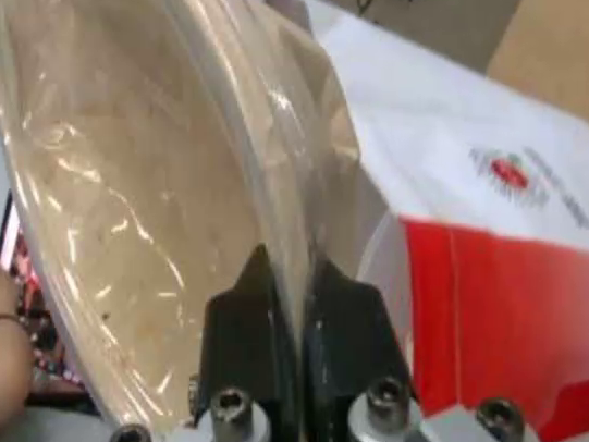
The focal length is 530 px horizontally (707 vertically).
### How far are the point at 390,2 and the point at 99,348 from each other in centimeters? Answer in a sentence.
Measured point to point, the point at 390,2 and the point at 99,348 are 194.6 centimetres apart.

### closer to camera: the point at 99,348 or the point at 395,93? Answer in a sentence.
Looking at the point at 99,348 and the point at 395,93, what sits nearer the lens is the point at 99,348.

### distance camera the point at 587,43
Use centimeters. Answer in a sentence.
In camera coordinates, the point at 587,43 has a depth of 46.1 centimetres.

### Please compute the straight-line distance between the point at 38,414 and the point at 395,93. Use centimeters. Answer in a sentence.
The point at 38,414 and the point at 395,93 sit about 75.5 centimetres from each other.

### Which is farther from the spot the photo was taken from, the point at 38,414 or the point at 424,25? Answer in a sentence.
Of the pair the point at 38,414 and the point at 424,25, the one farther out is the point at 424,25.

